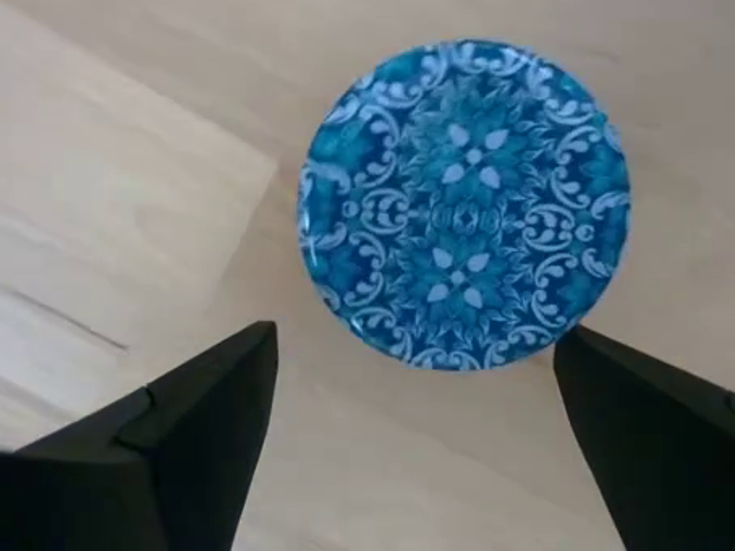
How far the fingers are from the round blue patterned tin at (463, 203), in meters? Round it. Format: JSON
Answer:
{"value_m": 0.04}
